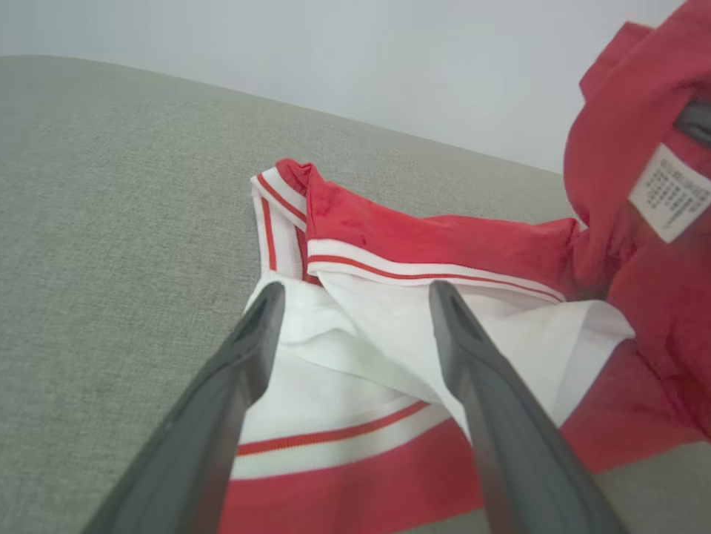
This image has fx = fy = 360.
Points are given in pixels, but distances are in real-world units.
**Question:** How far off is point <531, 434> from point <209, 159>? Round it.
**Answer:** 11 in

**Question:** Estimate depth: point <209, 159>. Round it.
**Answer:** 10 in

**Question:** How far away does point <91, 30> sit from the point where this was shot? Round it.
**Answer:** 21 in

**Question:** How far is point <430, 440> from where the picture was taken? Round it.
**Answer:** 6 in

